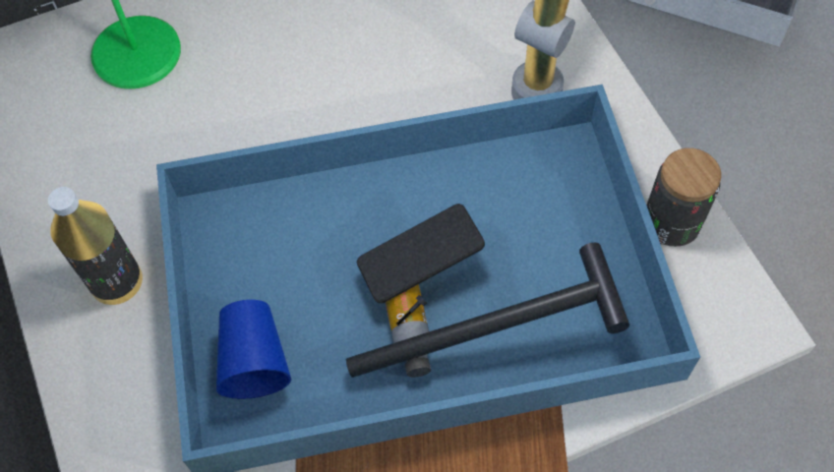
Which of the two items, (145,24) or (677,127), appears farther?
(677,127)

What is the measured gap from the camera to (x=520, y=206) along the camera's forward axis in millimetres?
1347

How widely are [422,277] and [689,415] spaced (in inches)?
45.13

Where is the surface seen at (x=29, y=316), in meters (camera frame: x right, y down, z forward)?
(-0.498, 0.103, 1.292)

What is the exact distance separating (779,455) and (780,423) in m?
0.072

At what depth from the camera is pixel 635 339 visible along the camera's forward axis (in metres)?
1.251

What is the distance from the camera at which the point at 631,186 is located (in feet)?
4.177

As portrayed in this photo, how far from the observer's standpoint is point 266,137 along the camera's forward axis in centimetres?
141.5

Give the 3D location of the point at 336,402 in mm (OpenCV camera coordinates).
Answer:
(-97, 202, 1223)

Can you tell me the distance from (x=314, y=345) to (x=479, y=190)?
0.309 m

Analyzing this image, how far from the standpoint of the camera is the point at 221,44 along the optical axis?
1.496 m

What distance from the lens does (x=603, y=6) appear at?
270.7 centimetres

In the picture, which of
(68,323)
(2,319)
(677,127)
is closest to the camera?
(68,323)

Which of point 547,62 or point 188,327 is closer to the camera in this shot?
point 188,327

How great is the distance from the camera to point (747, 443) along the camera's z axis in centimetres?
212.8

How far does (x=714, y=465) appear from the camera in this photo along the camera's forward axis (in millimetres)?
2108

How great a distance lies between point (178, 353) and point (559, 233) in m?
0.509
